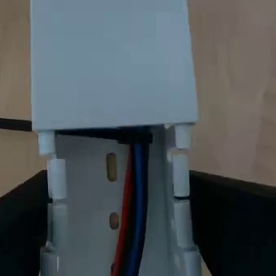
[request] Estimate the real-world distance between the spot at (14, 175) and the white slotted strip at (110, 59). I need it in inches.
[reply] They're about 3 in apart.
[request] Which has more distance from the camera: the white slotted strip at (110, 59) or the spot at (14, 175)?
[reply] The spot at (14, 175) sits farther back.
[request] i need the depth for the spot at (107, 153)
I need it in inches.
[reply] Around 4 in.
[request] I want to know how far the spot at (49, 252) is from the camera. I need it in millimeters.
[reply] Estimated at 77 mm.
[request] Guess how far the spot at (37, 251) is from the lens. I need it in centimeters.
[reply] It's about 7 cm away.
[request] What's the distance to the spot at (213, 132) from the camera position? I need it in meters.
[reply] Its depth is about 0.13 m.
